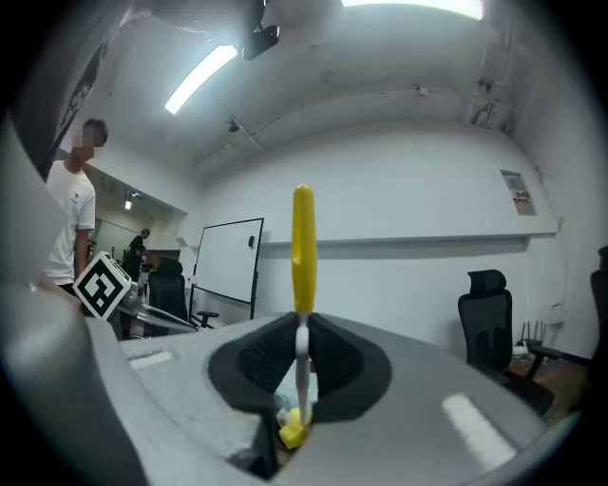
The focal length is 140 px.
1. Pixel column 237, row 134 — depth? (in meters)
1.973
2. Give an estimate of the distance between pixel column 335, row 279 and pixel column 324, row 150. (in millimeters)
1697
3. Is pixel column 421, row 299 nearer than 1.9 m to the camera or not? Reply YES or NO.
YES
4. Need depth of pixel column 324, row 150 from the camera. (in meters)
1.782
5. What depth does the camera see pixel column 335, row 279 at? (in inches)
57.1
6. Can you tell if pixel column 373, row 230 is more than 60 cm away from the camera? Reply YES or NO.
YES
